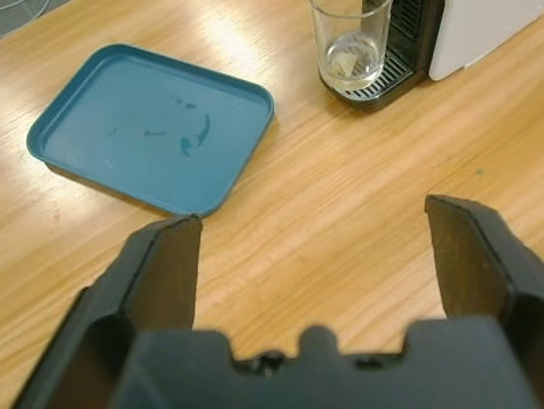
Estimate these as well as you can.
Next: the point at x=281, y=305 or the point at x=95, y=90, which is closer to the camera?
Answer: the point at x=281, y=305
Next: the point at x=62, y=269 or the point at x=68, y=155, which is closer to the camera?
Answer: the point at x=62, y=269
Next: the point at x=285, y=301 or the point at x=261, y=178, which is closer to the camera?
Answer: the point at x=285, y=301
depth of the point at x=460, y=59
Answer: 41.2cm
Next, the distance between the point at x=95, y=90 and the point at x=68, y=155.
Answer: 8.9cm
